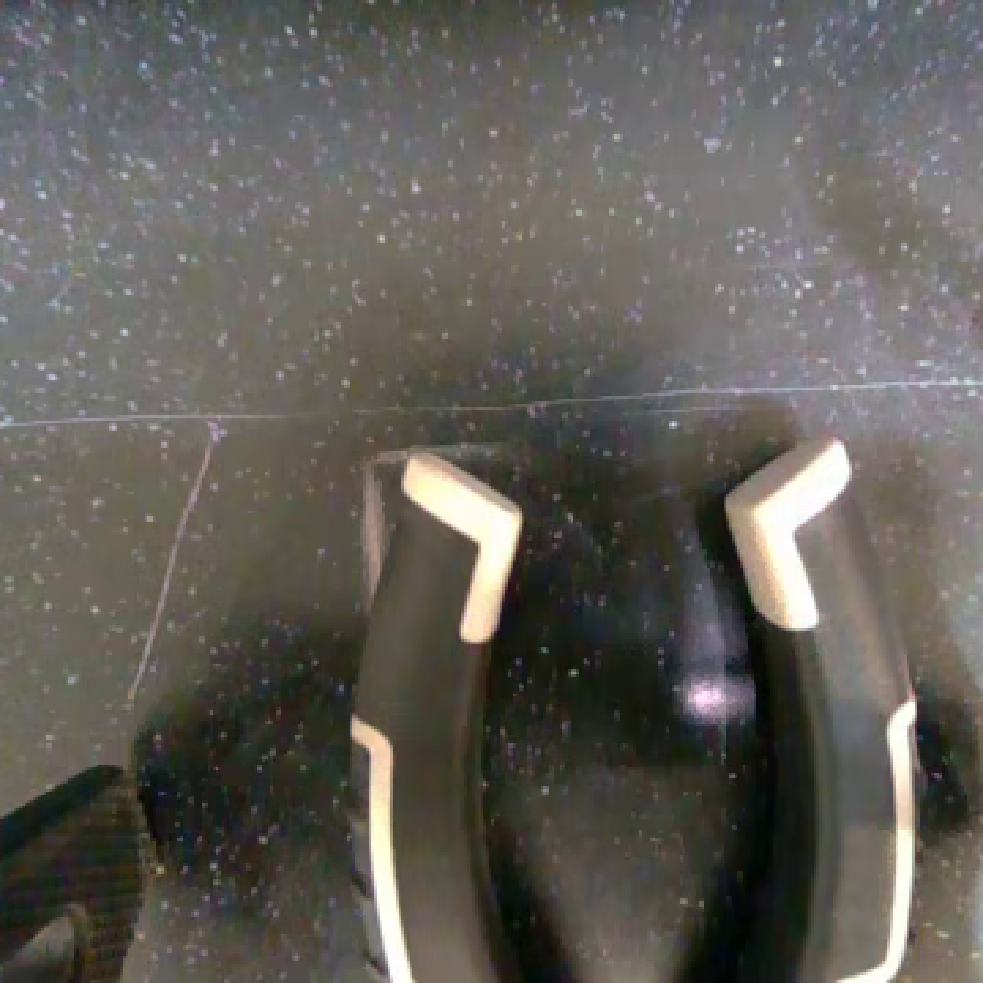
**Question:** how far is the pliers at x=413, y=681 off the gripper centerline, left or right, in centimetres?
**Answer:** Left 1.3 cm.

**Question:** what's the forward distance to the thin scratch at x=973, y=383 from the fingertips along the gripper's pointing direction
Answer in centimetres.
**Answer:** 2.5 cm.

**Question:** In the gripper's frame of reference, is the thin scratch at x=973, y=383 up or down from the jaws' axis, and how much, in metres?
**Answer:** Up 0.042 m.

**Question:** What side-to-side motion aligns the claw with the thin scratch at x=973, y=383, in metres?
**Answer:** Right 0.045 m.

